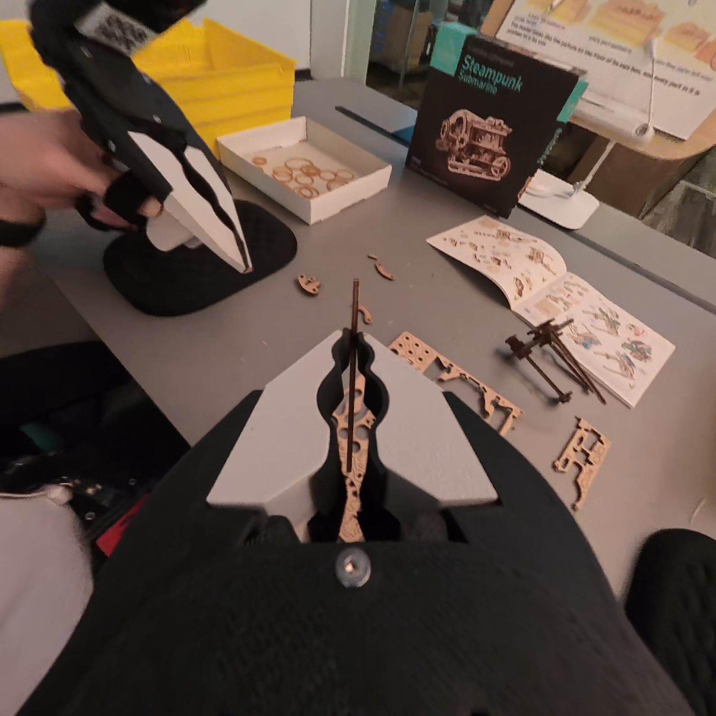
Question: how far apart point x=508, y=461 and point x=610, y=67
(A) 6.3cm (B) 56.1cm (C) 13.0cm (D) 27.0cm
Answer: (B) 56.1cm

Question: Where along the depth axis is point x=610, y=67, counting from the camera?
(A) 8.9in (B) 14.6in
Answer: (B) 14.6in

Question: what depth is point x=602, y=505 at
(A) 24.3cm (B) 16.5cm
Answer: (A) 24.3cm

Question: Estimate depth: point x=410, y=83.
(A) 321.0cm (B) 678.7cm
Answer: (A) 321.0cm

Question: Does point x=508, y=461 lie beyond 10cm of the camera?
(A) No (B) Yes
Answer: (A) No

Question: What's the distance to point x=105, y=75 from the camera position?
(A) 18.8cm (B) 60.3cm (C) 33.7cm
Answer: (A) 18.8cm

